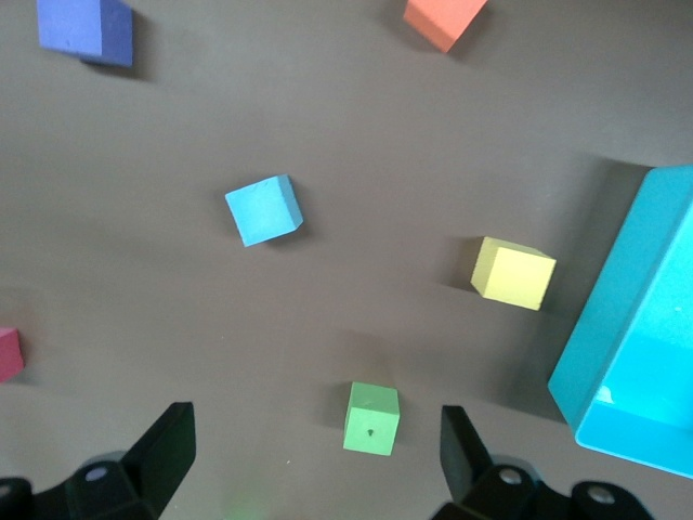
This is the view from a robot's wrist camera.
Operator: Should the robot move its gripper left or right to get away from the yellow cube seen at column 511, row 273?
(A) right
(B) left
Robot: B
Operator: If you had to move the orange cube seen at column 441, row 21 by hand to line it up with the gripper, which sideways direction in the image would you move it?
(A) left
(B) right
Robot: A
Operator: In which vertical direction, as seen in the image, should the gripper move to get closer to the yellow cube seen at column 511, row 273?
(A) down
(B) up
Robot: B
